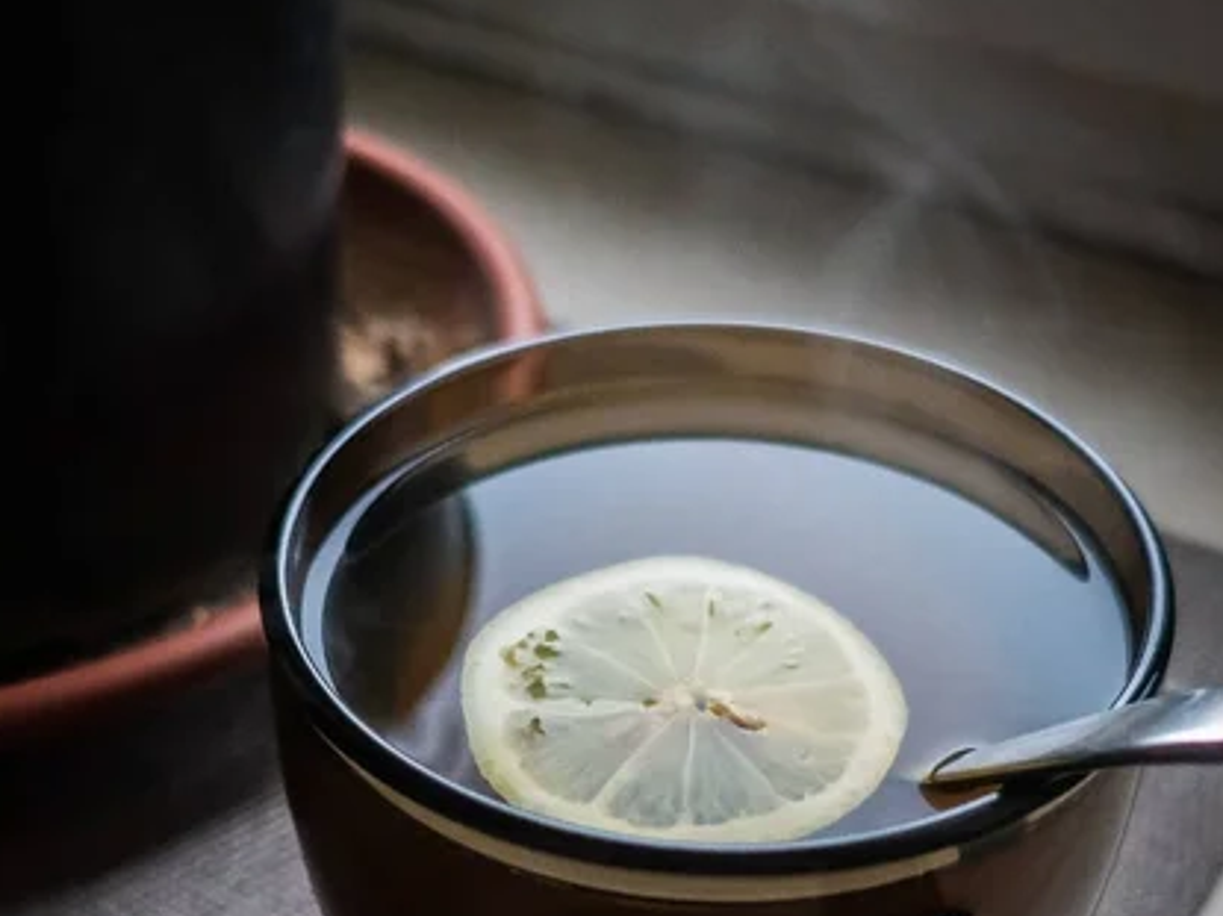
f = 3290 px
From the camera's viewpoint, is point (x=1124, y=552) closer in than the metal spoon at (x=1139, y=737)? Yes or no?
no
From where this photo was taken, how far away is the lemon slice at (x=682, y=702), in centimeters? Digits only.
40.8
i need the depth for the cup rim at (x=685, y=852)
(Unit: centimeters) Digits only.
35.7
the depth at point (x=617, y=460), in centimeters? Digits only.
45.6
